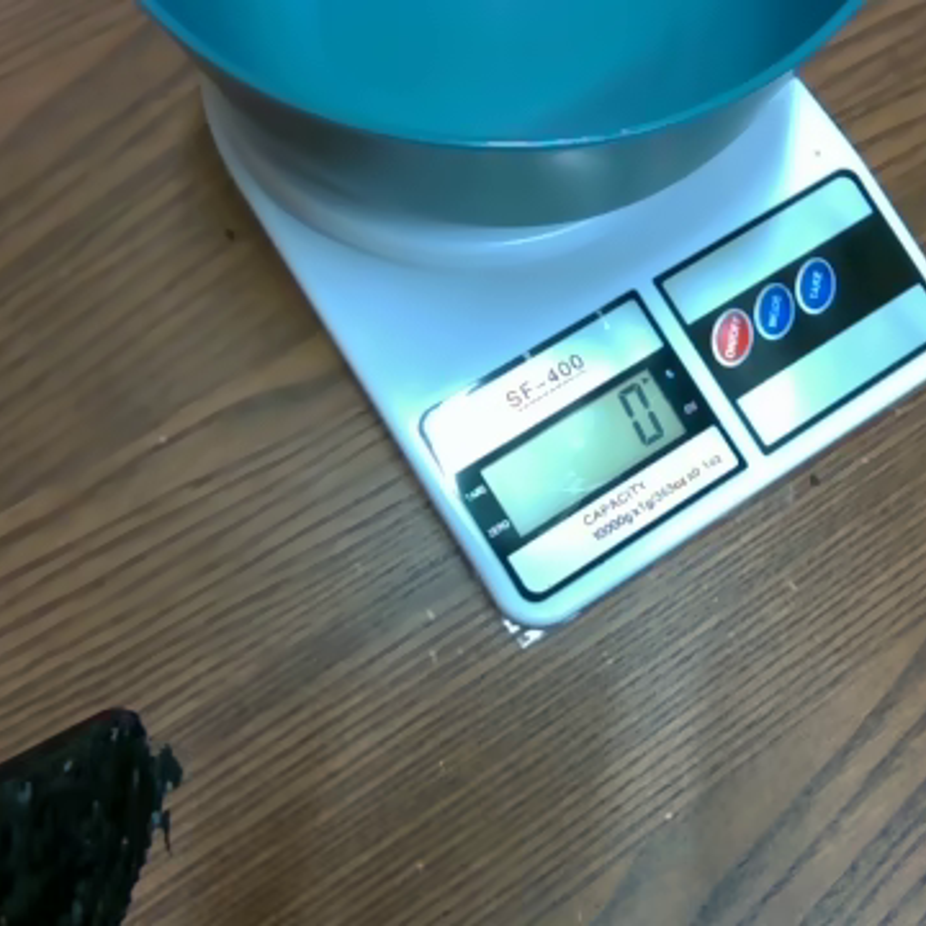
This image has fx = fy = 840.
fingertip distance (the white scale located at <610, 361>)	0.14 meters
